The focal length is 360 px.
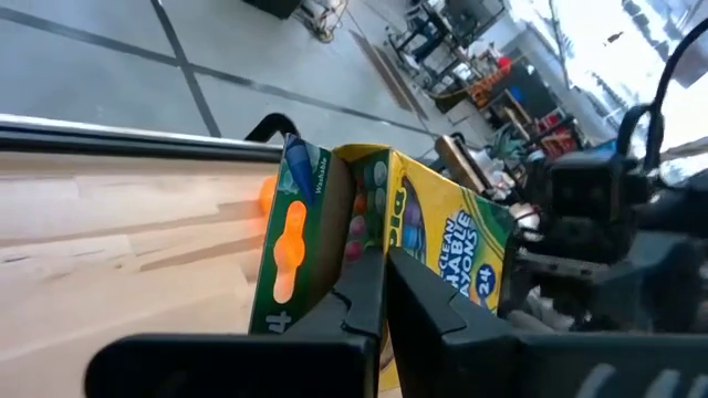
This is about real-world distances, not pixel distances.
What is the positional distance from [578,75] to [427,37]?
91.40 inches

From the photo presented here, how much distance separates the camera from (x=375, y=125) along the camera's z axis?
3.850 meters

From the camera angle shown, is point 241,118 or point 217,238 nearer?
point 217,238

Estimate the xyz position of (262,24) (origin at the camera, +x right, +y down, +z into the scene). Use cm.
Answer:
(-85.0, -161.1, 323.7)

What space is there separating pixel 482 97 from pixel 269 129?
17.395ft

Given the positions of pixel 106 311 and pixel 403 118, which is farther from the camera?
pixel 403 118

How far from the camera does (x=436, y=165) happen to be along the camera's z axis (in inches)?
74.20

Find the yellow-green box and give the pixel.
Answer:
(365, 239)

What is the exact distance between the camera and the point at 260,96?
254.4 centimetres

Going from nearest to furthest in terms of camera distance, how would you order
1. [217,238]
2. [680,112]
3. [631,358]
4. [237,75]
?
[631,358], [217,238], [237,75], [680,112]

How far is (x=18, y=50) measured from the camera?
4.684 ft

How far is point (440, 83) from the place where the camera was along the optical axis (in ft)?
18.934

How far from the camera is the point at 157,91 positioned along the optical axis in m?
1.845

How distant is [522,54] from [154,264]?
220.55 inches

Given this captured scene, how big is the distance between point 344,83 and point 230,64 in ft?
5.277

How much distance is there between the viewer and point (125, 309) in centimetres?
32.7

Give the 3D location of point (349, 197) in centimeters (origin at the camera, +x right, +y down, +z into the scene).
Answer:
(-0.2, -0.2, 12.1)

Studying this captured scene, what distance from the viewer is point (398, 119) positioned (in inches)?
179.01
